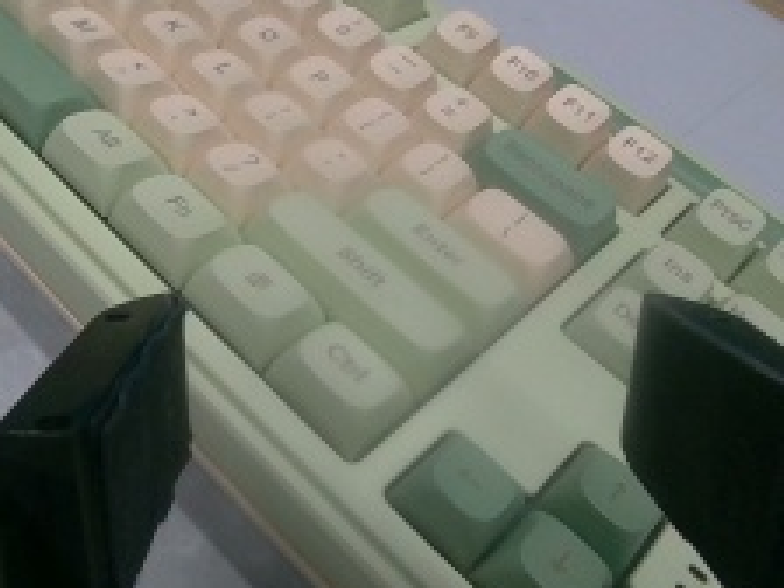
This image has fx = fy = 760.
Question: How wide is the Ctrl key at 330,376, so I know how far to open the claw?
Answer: 1 inch

